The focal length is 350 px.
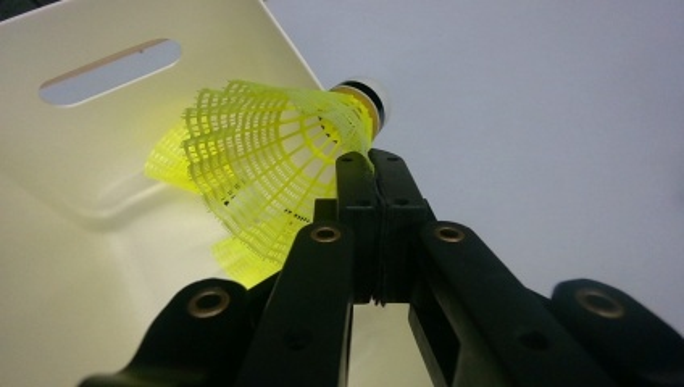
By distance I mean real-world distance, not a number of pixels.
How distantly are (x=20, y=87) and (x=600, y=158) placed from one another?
1.492 ft

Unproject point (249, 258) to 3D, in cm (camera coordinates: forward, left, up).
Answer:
(27.5, 7.3, -5.1)

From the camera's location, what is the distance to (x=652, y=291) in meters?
0.302

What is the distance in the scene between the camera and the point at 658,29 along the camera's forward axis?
15.52 inches

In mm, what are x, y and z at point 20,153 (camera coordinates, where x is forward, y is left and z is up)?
(215, 199, 25)

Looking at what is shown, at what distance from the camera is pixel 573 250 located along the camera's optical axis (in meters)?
0.307

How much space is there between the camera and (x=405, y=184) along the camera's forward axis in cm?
9.9

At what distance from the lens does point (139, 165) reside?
28.4 cm

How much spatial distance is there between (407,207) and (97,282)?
0.273 metres

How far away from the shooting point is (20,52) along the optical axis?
181 millimetres

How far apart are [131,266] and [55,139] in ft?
0.341

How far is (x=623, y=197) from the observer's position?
327mm

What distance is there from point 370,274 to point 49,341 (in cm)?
27.9

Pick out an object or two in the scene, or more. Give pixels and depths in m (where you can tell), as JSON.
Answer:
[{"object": "shuttlecock", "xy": [266, 152]}, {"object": "bin wall", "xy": [97, 104], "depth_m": 0.226}]

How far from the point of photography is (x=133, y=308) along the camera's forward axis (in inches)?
10.22

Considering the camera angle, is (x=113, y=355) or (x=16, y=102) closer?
(x=16, y=102)

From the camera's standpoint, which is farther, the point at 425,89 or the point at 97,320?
the point at 425,89

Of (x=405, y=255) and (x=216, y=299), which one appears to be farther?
(x=405, y=255)
